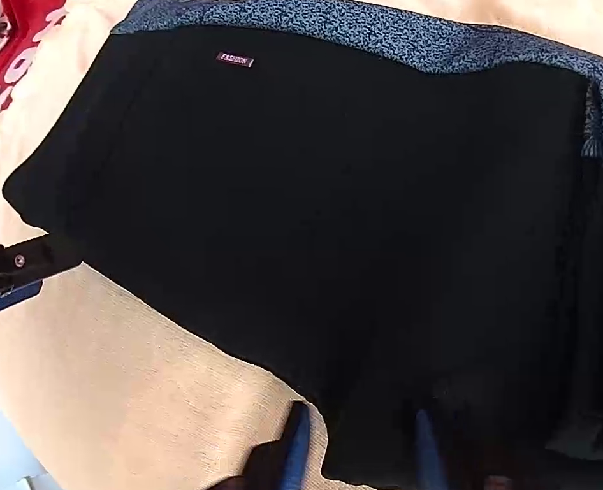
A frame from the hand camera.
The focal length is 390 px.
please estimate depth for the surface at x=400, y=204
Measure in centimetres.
It's about 15.5 cm away.
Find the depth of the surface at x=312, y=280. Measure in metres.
About 0.159 m.
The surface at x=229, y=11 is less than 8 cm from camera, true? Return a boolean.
false
